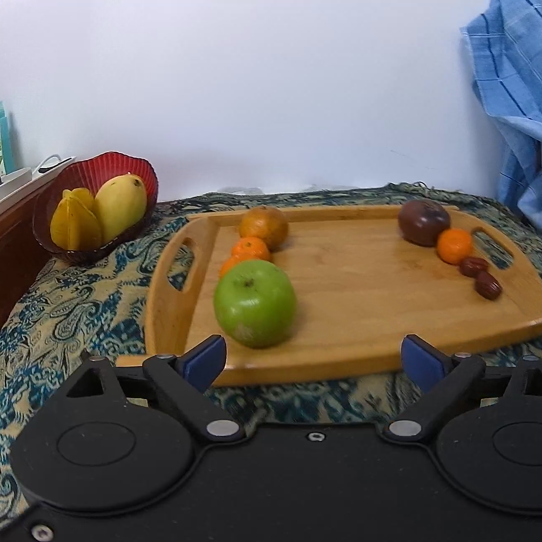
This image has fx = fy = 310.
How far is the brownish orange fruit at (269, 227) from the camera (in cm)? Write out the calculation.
Physical size ≈ 5.1 cm
Endpoints: (243, 216), (287, 236)
Size in the image = √((287 − 243)² + (236 − 216)²) = 48 px
Distance from the camera = focal length × physical size ÷ size in the image = 310 × 5.1 ÷ 48 = 32.9 cm
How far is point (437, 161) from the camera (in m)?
0.655
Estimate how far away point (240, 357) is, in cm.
18.5
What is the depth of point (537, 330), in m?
0.212
